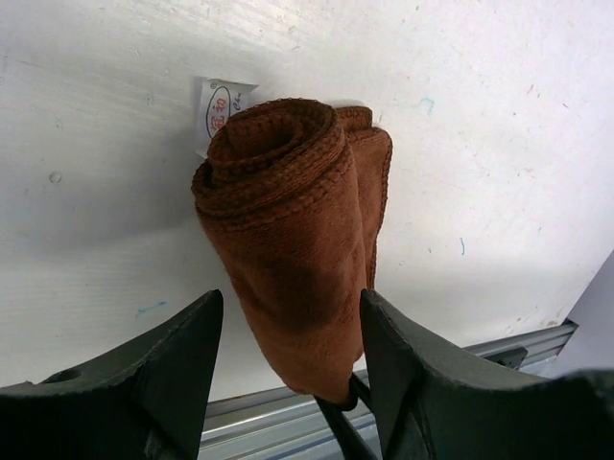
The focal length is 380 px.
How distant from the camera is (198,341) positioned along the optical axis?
0.364ft

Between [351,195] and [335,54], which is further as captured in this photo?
[335,54]

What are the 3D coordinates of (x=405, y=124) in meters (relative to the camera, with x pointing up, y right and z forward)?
(0.066, 0.055, 0.224)

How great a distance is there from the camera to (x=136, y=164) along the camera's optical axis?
155 millimetres

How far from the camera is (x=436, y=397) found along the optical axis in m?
0.064

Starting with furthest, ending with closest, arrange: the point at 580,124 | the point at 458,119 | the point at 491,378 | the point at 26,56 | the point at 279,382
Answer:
the point at 580,124 > the point at 279,382 > the point at 458,119 > the point at 26,56 > the point at 491,378

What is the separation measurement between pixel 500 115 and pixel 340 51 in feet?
0.499

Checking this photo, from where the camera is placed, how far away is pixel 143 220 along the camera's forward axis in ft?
0.552

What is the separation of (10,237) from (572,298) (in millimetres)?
714

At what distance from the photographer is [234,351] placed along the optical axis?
241mm

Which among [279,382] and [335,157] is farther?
[279,382]

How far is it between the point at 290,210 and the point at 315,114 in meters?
0.040

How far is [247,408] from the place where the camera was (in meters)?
0.280

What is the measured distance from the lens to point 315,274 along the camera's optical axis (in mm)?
140

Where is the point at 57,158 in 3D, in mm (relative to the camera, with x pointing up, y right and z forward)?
(28, -96, 139)

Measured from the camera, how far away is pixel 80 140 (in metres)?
0.140

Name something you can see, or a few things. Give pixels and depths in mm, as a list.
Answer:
- rolled brown towel [293,248]: 130 mm

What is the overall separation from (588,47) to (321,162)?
11.50 inches
